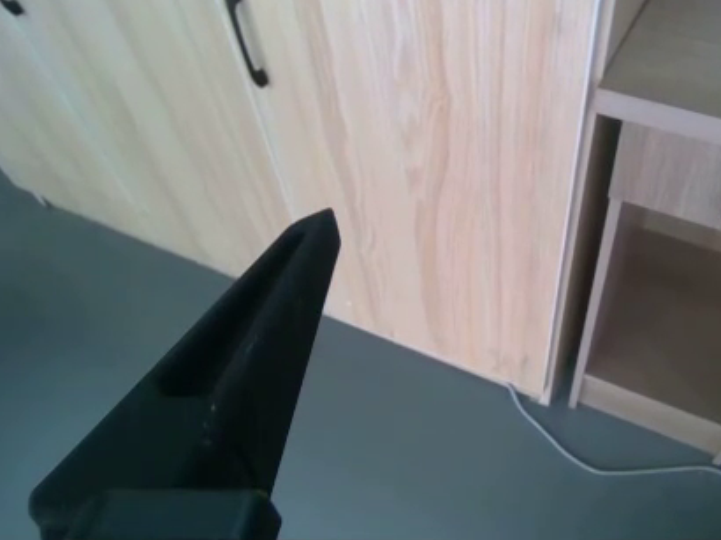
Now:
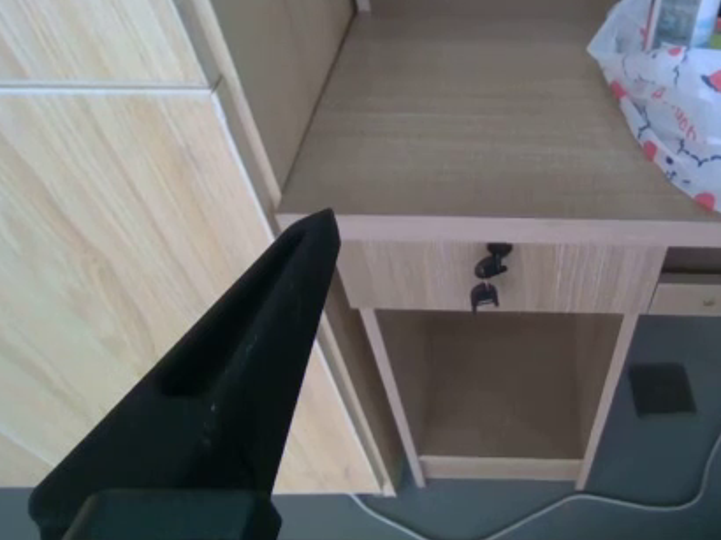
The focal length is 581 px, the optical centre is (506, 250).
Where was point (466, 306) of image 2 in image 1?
[713, 217]
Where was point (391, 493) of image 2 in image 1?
[545, 402]
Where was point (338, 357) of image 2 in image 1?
[572, 242]
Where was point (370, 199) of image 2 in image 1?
[673, 96]
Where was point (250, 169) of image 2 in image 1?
[596, 45]
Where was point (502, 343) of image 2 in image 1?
[681, 307]
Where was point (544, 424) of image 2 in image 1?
[704, 388]
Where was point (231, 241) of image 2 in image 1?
[549, 104]
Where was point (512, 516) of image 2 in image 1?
[646, 462]
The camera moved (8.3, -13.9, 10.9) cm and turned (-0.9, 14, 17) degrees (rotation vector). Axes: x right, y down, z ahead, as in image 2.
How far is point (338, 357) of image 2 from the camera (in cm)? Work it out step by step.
In image 1: (572, 242)
Lens distortion: small
Without the rotation = (572, 242) rotated by (0.9, -14, -17) degrees = (425, 235)
Shift in y = 235 - 357 = -122 px
Pixels from centre = 235 - 250 = -15 px
Depth = (focal length · move down - pixels from centre · move ahead) / shift = (581 · (-13.9) - (-15) · 10.9) / (-122) = (-8075.9 - (-163.5)) / (-122) = -7912.4 / (-122) = 64.9 cm
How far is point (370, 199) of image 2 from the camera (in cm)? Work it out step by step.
In image 1: (673, 96)
Lens distortion: small
Without the rotation = (673, 96) rotated by (0.9, -14, -17) degrees = (477, 70)
Shift in y = 70 - 199 = -129 px
Pixels from centre = 70 - 250 = -180 px
Depth = (focal length · move down - pixels from centre · move ahead) / shift = (581 · (-13.9) - (-180) · 10.9) / (-129) = (-8075.9 - (-1962)) / (-129) = -6113.9 / (-129) = 47.4 cm
